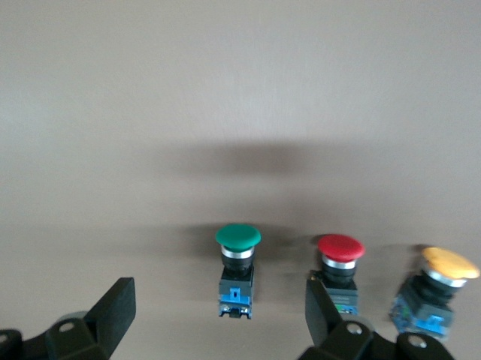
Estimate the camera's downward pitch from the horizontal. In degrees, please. 78 deg
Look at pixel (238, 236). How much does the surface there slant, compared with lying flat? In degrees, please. 77 deg
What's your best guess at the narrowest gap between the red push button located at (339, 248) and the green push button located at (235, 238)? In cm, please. 5 centimeters
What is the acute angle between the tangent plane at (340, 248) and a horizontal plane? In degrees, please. 75 deg
